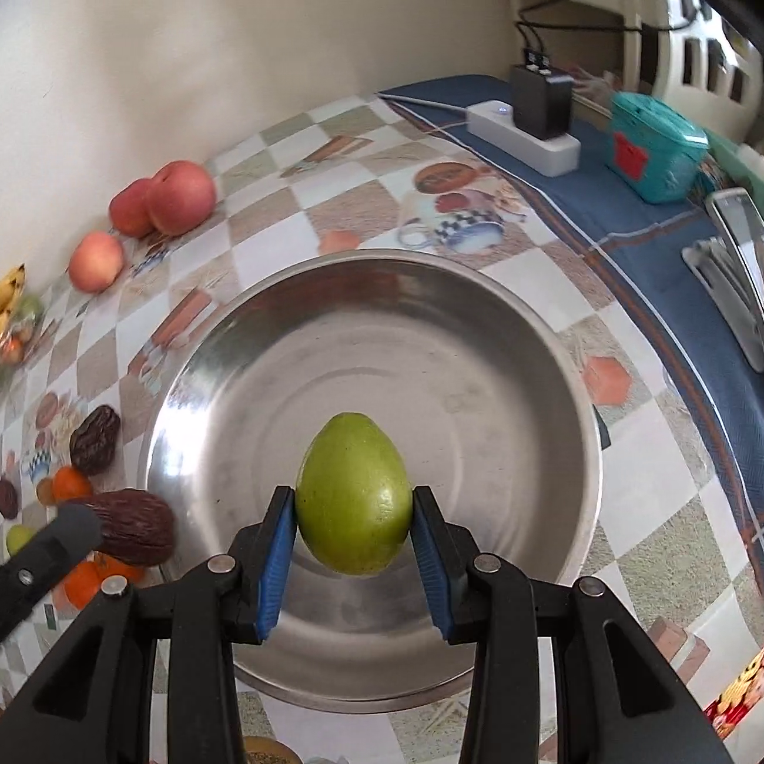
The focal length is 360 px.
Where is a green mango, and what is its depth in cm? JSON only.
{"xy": [354, 493], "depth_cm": 10.5}
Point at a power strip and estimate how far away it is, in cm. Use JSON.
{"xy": [524, 140], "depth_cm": 22.4}
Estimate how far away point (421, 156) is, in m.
0.257
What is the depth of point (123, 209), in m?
0.311
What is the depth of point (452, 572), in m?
0.076
